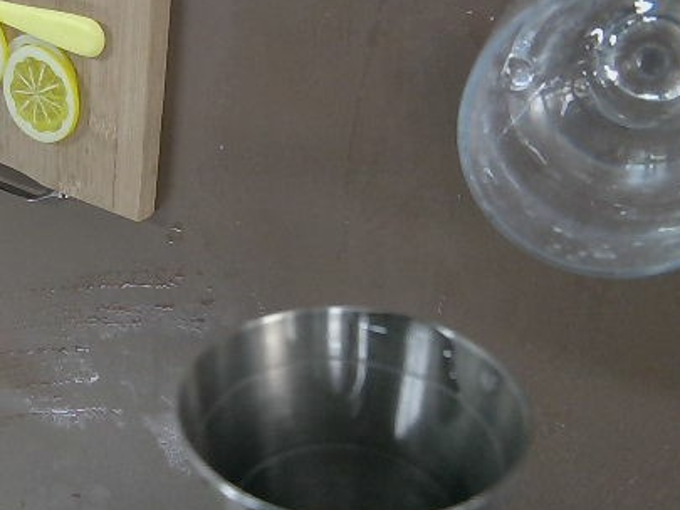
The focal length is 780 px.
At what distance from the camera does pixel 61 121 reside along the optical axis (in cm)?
45.1

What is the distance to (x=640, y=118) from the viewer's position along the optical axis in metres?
0.24

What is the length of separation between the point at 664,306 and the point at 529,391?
8.1 centimetres

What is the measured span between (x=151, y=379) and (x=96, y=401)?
6.2 centimetres

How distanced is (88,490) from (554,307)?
1.313 feet

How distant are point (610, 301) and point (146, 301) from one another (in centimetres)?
28.3

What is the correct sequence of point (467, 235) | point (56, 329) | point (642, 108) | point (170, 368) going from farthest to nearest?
point (56, 329) → point (170, 368) → point (467, 235) → point (642, 108)

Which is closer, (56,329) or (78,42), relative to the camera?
(78,42)

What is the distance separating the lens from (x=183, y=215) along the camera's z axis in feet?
1.54

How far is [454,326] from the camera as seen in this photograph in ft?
1.38

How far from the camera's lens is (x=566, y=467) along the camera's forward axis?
16.57 inches

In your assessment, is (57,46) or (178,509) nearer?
(57,46)

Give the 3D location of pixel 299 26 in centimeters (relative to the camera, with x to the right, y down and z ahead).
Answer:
(-2.0, -11.7, 39.3)

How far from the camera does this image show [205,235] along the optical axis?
0.47 meters

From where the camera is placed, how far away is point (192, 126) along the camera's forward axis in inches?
17.44

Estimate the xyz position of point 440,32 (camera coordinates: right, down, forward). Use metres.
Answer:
(0.047, -0.104, 0.366)

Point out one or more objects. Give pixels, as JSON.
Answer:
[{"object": "glass", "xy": [632, 109]}, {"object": "jigger", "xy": [355, 437]}]

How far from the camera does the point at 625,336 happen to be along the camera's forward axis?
38.3 cm
